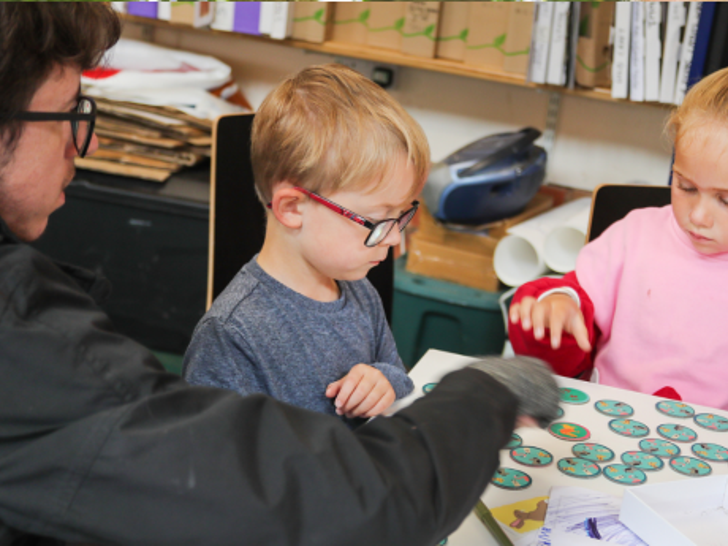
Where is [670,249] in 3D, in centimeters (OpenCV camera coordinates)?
(55, -4, 144)

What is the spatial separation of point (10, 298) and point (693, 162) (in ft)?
3.34

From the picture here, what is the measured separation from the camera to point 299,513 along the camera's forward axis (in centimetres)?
61

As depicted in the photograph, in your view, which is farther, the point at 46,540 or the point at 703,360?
the point at 703,360

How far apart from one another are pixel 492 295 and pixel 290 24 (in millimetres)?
1107

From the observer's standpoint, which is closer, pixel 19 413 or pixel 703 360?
pixel 19 413

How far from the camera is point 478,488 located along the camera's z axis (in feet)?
2.29

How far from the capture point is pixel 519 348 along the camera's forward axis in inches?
57.8

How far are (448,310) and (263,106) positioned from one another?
1.38 metres

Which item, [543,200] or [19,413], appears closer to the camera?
[19,413]

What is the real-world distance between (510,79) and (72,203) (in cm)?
142

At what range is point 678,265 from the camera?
1.43 m

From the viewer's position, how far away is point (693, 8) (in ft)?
6.97

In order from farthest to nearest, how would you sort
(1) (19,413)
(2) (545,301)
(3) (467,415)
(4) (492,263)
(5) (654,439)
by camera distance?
(4) (492,263)
(2) (545,301)
(5) (654,439)
(3) (467,415)
(1) (19,413)

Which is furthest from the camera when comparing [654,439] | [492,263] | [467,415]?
[492,263]

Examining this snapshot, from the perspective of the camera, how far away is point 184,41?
10.1 ft

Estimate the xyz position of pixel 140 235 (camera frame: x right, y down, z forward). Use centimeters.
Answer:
(-70, -12, 257)

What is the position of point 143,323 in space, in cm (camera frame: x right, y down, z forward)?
(-72, 17, 268)

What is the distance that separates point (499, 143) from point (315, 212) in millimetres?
1453

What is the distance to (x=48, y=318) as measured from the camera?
2.03ft

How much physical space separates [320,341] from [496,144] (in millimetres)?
1445

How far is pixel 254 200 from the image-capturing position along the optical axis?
156cm

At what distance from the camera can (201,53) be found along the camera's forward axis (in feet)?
10.1
